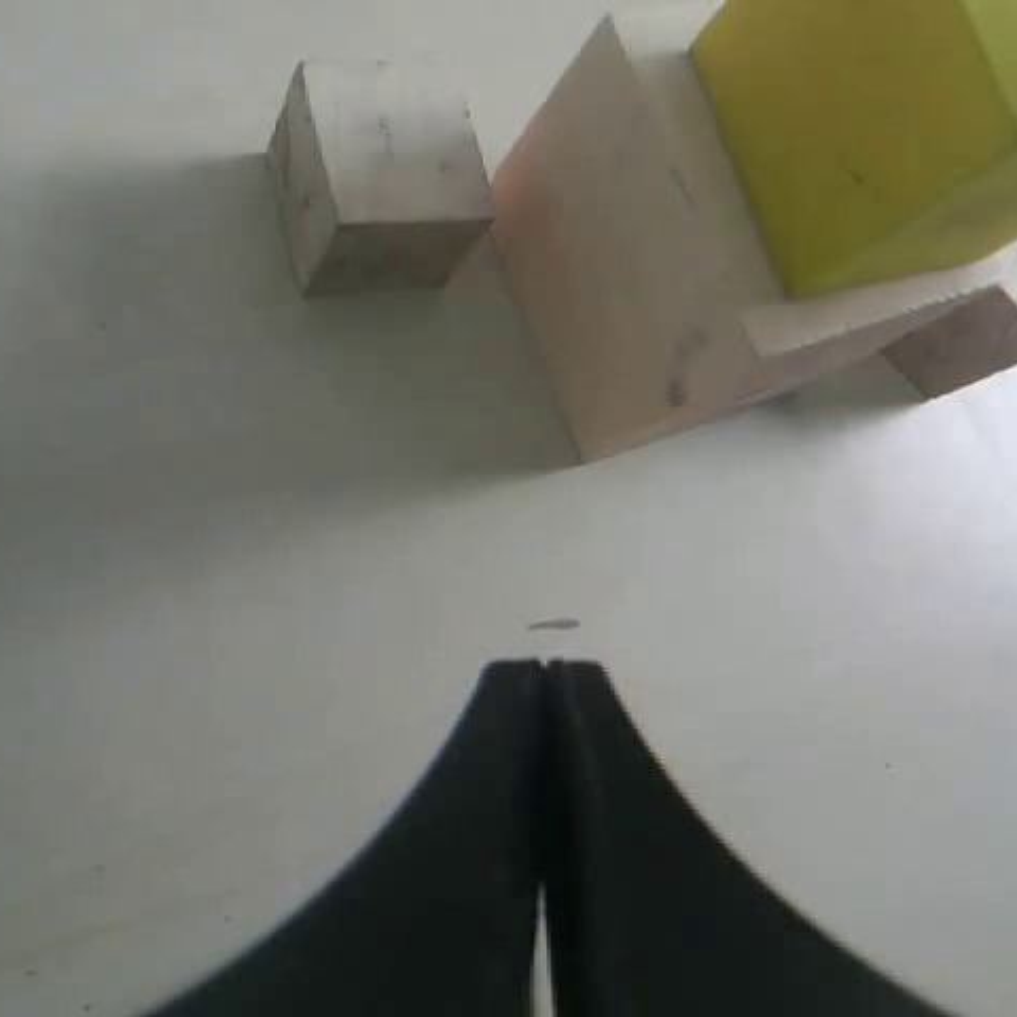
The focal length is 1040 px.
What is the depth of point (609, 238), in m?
0.237
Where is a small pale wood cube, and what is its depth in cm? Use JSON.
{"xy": [373, 153], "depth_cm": 23.1}
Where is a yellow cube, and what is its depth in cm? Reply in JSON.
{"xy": [907, 136], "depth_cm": 17.7}
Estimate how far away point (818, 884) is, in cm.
27.0
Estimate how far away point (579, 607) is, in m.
0.264
